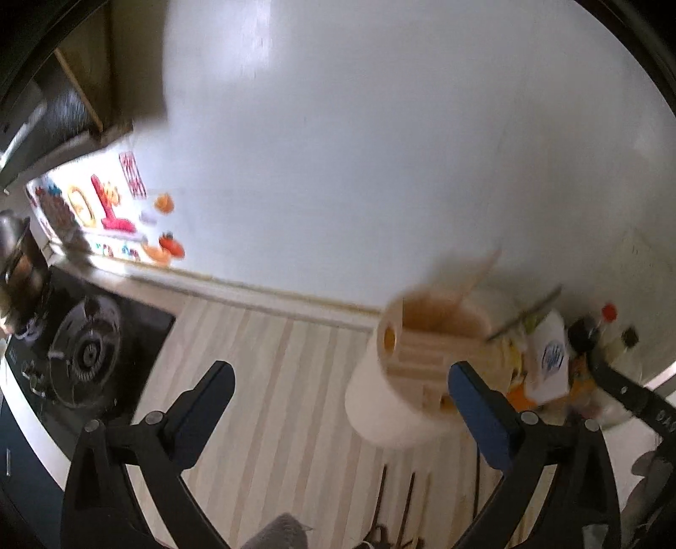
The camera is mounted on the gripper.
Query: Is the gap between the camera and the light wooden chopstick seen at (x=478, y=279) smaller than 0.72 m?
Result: yes
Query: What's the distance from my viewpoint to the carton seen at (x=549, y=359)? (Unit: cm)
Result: 26.5 cm
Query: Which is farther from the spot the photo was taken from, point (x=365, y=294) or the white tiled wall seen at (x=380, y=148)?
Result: point (x=365, y=294)
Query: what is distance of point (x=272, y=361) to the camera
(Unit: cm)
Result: 37.7 cm
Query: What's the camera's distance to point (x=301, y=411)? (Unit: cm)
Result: 33.7 cm
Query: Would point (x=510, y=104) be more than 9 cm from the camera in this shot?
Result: yes
